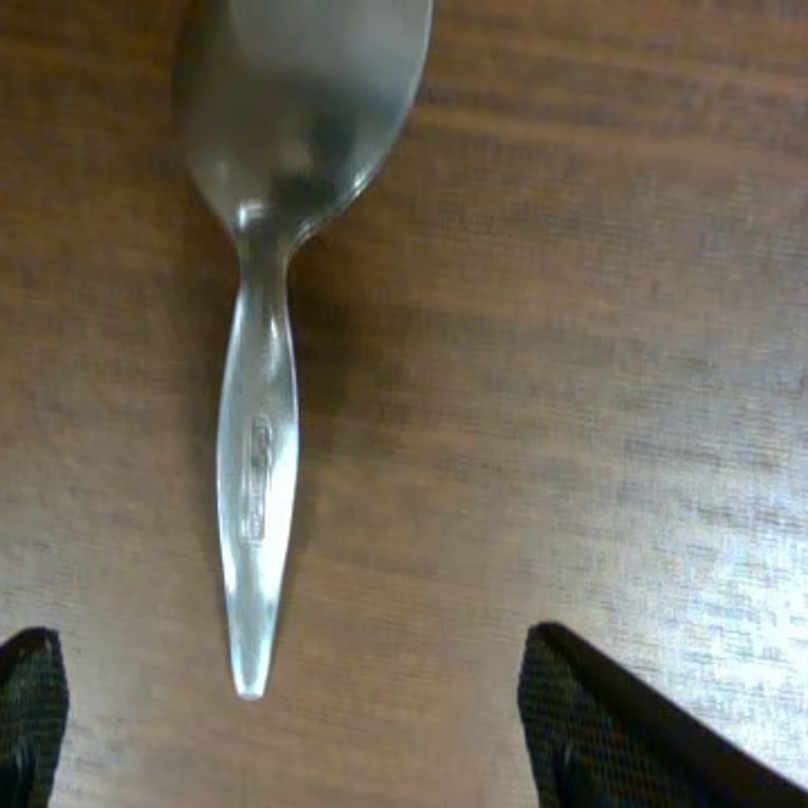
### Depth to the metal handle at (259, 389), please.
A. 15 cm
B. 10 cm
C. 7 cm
B

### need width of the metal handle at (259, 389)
1 cm.

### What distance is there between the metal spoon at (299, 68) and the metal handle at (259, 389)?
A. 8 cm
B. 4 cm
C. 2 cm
B

